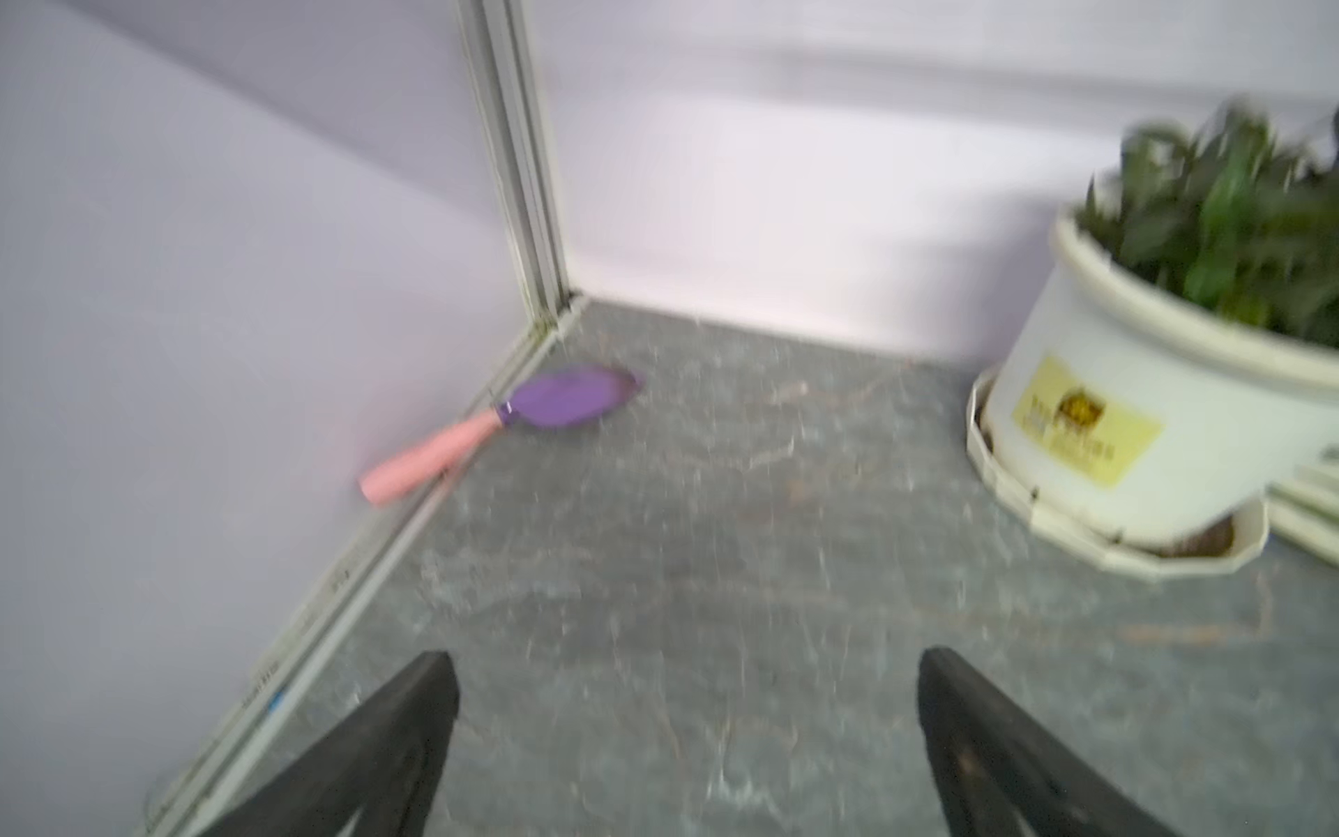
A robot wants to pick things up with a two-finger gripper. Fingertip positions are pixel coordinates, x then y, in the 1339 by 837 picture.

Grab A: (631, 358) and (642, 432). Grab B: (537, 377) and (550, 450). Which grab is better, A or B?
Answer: B

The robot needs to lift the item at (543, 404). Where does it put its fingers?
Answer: [[538, 375], [545, 453]]

